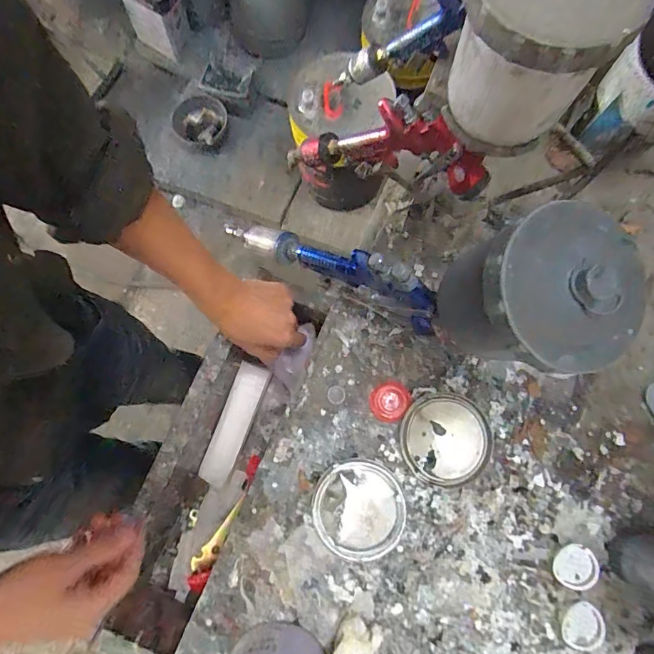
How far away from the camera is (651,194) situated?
52.0 centimetres

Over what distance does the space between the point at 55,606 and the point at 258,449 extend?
37.2 cm

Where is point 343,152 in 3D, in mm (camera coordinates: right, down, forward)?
(20, -207, 513)

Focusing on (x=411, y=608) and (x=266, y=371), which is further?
(x=266, y=371)

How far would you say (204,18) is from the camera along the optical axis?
1420 millimetres

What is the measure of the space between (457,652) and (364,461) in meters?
0.205

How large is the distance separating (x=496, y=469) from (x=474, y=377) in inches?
4.03

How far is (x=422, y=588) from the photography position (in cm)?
44.2

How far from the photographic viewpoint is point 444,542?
45.3 cm

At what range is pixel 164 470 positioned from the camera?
53.7 cm

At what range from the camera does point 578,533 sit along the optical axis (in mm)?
461

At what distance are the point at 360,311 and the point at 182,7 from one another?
4.738 feet

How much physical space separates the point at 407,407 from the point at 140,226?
32.4 cm

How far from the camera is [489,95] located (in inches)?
11.24

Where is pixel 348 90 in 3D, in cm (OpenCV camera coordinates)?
(5.2, -56.7, 103.7)

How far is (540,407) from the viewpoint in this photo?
1.592 feet

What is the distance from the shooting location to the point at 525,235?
0.243m

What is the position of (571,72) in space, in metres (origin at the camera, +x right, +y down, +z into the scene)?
(0.139, -0.145, 0.246)

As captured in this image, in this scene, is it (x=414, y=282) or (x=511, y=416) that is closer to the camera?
(x=414, y=282)

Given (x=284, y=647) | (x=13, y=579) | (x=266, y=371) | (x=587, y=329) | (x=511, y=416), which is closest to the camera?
(x=587, y=329)

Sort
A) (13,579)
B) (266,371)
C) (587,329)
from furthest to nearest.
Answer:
(266,371), (13,579), (587,329)

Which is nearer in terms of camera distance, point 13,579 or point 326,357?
point 13,579

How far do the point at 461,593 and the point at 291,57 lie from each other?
1560 mm
